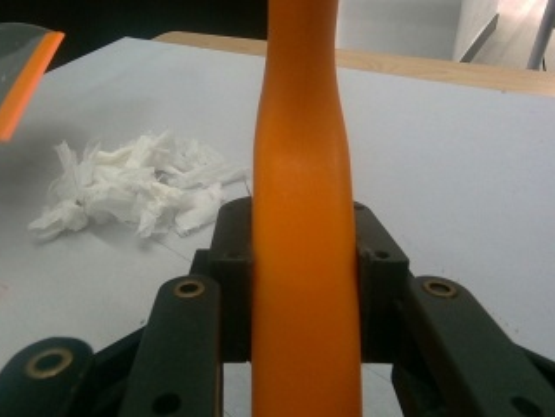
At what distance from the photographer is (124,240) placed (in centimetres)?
26.5

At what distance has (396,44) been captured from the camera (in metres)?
1.756

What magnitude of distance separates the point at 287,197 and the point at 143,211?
20.0 cm

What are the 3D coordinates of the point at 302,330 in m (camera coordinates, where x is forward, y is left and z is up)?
(0.074, -0.005, -0.024)

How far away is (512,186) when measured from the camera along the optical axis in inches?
10.44

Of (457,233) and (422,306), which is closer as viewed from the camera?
(422,306)

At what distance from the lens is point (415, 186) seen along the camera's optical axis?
0.276m

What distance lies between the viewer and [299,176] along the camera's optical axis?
0.085 m

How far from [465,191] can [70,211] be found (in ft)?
0.921

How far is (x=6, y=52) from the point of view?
0.336 meters

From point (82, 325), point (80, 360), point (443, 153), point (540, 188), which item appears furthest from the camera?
point (443, 153)

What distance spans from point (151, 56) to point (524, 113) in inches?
18.97

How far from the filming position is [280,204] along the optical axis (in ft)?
0.272

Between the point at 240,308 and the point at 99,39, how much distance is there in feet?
3.012

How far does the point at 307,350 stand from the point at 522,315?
0.172m

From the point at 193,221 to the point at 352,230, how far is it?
20.2cm

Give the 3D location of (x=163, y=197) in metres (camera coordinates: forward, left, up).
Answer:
(0.264, 0.081, 0.008)

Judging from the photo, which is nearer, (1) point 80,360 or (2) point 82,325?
(1) point 80,360

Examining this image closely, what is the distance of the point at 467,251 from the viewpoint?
0.229 m

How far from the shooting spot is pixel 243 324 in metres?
0.078

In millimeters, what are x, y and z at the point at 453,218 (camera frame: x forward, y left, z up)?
(250, -114, -6)

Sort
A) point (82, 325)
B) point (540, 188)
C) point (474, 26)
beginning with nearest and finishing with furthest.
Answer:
point (82, 325), point (540, 188), point (474, 26)

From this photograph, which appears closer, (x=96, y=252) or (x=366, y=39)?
(x=96, y=252)
